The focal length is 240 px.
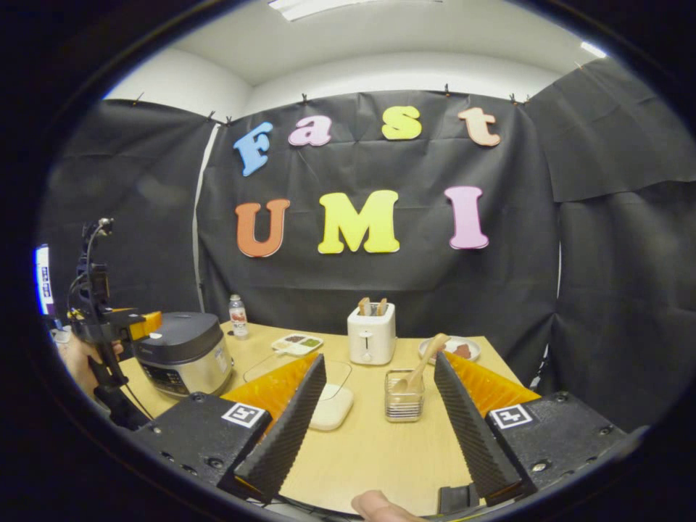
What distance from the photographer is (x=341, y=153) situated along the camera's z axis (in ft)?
3.398

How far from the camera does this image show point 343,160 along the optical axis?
1.034 metres

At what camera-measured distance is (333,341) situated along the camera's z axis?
2.703 feet

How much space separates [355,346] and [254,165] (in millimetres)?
1146

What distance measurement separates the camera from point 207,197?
113.6 centimetres

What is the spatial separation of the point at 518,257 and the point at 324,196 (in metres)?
0.928

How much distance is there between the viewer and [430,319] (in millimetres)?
906

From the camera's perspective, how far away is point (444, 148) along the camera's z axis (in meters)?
0.928

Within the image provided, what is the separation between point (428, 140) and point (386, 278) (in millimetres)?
802

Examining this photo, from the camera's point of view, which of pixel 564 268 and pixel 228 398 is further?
pixel 564 268

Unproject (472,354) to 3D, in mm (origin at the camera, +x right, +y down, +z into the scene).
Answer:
(373, 330, 585)

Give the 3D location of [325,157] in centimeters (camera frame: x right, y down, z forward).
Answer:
(-12.8, -57.9, 104.9)

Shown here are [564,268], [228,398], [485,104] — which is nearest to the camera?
[228,398]

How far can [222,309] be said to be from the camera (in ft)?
3.683

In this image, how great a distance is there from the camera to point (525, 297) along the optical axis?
784 millimetres

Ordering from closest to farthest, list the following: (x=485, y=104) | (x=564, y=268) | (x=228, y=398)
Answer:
(x=228, y=398), (x=564, y=268), (x=485, y=104)

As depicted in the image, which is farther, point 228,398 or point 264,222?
point 264,222

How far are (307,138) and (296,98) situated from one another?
18.22 inches

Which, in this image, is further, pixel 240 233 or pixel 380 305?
pixel 240 233

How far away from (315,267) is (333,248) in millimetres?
126

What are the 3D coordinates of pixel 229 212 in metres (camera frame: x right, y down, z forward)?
(-0.652, -0.295, 1.123)

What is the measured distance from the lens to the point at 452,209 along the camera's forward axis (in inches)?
35.07

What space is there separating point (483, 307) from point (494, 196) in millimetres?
550
